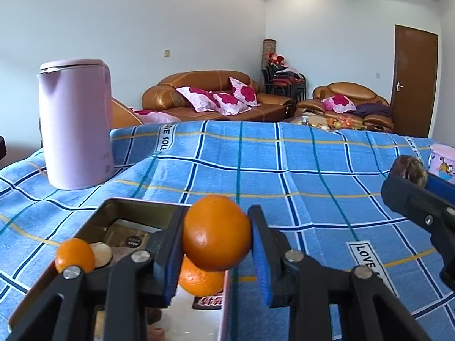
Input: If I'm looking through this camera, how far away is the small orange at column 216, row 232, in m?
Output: 0.094 m
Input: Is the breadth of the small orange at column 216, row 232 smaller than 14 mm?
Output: no
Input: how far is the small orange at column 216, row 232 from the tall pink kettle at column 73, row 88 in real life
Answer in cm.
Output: 32.5 cm
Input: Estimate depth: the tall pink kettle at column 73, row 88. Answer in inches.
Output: 11.6 in
